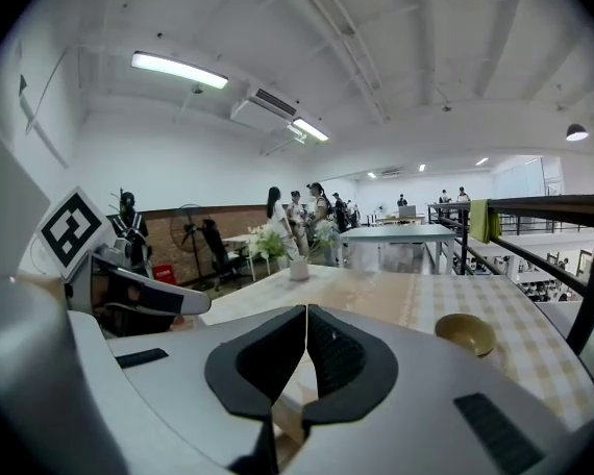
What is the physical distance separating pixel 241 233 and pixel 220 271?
1.224m

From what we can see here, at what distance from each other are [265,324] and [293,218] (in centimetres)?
282.1

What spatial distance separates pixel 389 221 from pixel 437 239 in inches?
92.73

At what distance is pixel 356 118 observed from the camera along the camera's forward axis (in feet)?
10.067

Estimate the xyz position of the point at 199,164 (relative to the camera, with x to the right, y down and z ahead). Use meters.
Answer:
(-1.845, -1.356, 2.548)

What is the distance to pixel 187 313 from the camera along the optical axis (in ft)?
0.453

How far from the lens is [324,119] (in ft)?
10.305

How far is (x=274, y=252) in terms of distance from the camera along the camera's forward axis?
2.245ft

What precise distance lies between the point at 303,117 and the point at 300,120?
0.497m

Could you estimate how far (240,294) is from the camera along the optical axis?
1.916 feet

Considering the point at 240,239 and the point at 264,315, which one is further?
the point at 240,239

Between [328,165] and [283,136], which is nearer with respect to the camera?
[283,136]

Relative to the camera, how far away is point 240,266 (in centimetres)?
241.2

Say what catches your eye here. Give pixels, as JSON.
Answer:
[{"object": "bowl", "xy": [464, 332]}]

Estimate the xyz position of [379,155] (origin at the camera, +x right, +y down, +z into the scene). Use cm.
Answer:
(203.1, -201.4, 331.2)

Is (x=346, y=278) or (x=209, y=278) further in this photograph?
(x=209, y=278)

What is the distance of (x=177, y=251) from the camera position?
2.413 metres

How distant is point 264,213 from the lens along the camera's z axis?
3.759m
